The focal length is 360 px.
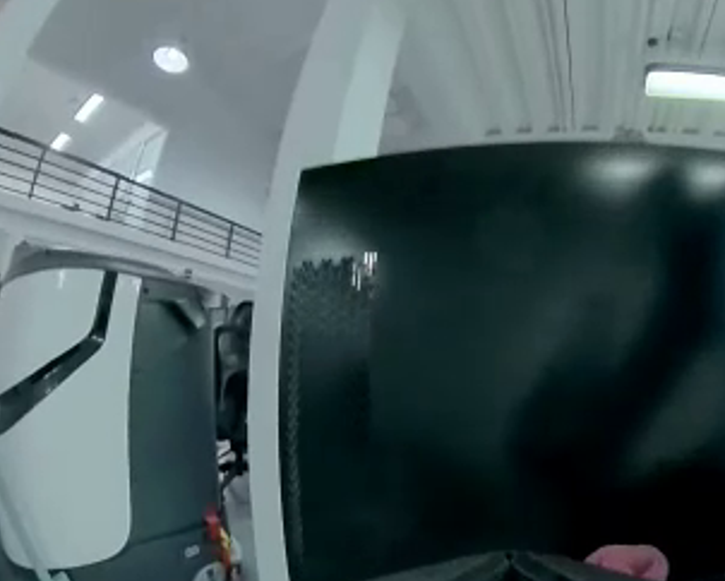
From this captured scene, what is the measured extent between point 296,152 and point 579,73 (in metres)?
1.854

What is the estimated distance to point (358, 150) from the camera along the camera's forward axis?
4.133 feet

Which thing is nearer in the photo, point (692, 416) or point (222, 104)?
point (692, 416)

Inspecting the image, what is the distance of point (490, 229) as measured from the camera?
0.657ft

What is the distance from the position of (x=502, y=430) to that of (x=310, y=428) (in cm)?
12.7

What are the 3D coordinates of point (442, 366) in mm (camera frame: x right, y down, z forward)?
(43, 42, 197)

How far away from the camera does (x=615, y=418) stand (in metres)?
0.145

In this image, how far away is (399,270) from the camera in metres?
0.223

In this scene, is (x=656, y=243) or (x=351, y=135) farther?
(x=351, y=135)

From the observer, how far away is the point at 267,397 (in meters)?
1.114

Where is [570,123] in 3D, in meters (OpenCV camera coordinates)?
(1.413, -1.325, 2.360)

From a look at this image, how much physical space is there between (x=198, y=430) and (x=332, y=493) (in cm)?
116.3

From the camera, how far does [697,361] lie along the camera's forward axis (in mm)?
129

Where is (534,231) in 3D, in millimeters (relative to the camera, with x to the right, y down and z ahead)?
(92, -36, 187)

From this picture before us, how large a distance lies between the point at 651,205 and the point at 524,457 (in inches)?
6.30

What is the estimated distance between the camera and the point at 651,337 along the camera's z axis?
5.69 inches

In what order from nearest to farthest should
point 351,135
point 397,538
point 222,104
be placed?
point 397,538 → point 351,135 → point 222,104

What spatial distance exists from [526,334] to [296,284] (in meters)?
0.158

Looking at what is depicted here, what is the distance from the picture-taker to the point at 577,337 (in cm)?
16.4

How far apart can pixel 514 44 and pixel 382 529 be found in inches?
97.48

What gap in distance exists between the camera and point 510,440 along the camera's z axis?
6.68 inches

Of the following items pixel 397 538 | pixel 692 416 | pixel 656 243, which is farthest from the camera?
pixel 397 538

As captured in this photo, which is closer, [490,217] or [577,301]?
[577,301]
